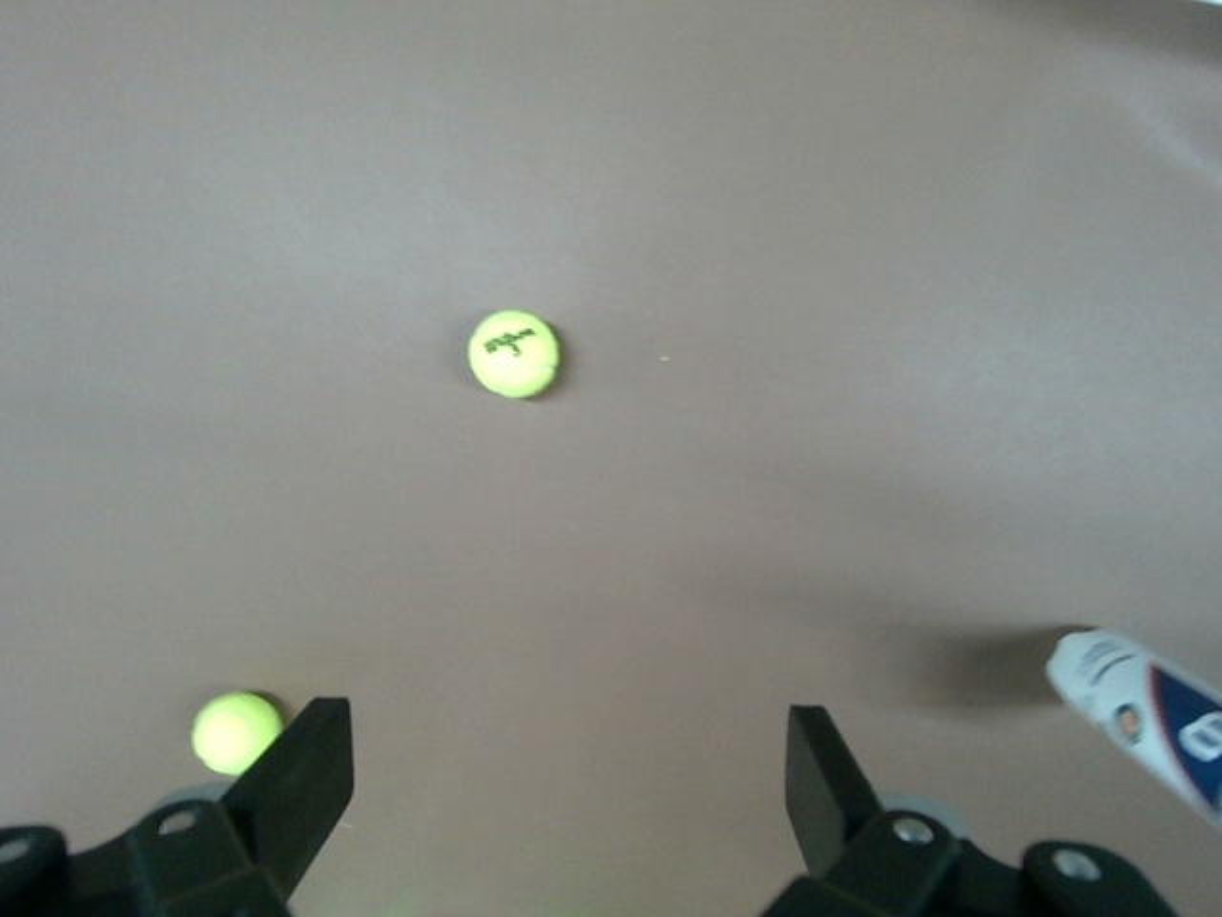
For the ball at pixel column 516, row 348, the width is 7.0 cm.
